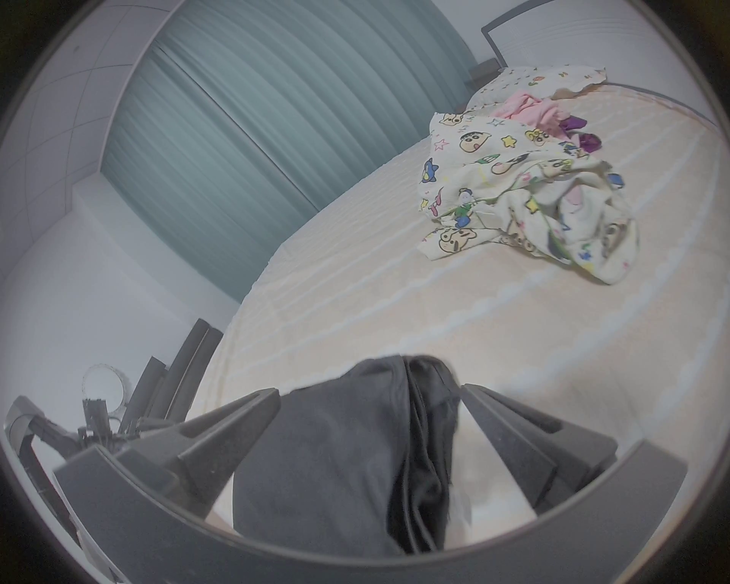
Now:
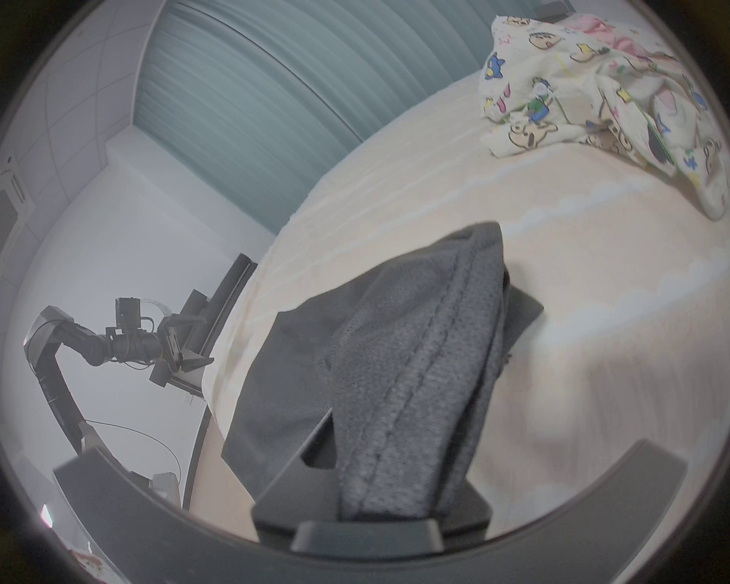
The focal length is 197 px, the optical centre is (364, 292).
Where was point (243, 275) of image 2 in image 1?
[203, 342]
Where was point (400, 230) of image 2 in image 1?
[361, 325]
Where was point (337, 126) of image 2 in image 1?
[293, 195]
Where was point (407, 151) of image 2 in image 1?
[359, 238]
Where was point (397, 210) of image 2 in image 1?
[356, 304]
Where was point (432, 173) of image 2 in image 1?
[382, 269]
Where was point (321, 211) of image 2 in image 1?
[285, 289]
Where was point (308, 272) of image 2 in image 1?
[283, 356]
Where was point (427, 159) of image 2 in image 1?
[377, 252]
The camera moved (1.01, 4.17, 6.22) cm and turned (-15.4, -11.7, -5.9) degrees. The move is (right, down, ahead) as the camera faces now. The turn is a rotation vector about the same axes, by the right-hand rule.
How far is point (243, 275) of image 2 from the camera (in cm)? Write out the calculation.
In image 1: (203, 342)
Lens distortion: too large to triangulate
Estimated depth ≈ 199.9 cm
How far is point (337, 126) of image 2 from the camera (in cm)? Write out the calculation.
In image 1: (293, 195)
Lens distortion: too large to triangulate
Estimated depth ≈ 119.6 cm
